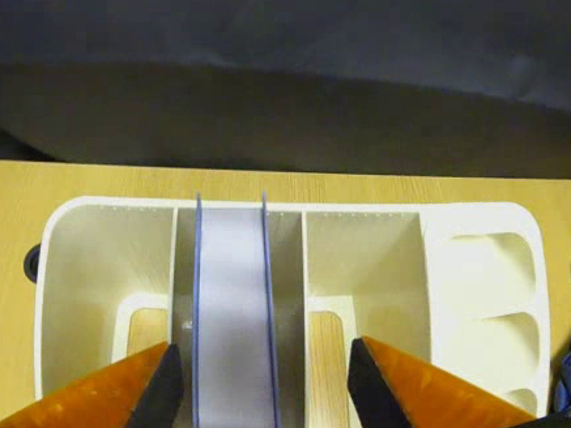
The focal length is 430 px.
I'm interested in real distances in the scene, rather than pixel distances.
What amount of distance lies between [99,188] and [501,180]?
1.763 ft

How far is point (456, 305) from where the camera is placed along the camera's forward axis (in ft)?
0.818

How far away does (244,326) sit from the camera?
158 millimetres

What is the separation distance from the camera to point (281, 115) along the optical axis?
0.397m

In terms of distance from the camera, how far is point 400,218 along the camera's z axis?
0.271m

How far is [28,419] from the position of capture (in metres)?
0.083

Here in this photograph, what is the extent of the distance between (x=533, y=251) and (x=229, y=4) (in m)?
0.315

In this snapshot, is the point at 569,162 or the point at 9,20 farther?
the point at 569,162

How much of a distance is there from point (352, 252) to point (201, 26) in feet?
0.781

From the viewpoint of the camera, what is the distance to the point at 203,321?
0.519 ft

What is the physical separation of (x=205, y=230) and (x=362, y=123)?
28.1 cm

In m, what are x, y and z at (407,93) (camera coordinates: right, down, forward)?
(0.119, -0.131, 0.373)

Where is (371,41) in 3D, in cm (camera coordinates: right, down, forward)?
(7.5, -16.5, 31.7)

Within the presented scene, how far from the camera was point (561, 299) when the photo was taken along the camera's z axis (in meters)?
0.459

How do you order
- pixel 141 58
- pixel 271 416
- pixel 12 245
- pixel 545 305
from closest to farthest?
pixel 271 416 < pixel 545 305 < pixel 141 58 < pixel 12 245

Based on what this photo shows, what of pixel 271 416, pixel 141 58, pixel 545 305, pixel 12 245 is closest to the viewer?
pixel 271 416

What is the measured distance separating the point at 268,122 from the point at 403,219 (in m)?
0.197

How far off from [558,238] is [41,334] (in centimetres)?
61.7

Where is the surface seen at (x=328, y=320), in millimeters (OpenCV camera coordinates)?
(42, 120, 393)

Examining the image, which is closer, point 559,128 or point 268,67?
point 268,67

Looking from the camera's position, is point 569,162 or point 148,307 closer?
point 148,307

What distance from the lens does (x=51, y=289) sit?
22.6cm

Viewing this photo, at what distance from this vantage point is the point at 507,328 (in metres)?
0.261
